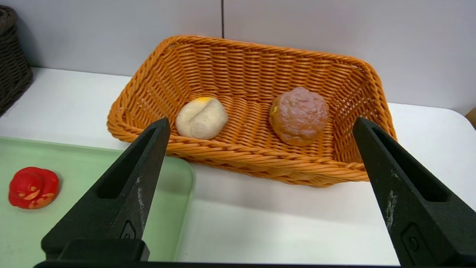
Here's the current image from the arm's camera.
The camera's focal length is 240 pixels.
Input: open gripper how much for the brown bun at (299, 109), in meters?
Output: Roughly 0.071 meters.
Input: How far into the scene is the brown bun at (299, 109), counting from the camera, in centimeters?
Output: It's about 29.0 centimeters away.
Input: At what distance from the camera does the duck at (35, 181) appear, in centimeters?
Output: Roughly 25.6 centimeters from the viewpoint.
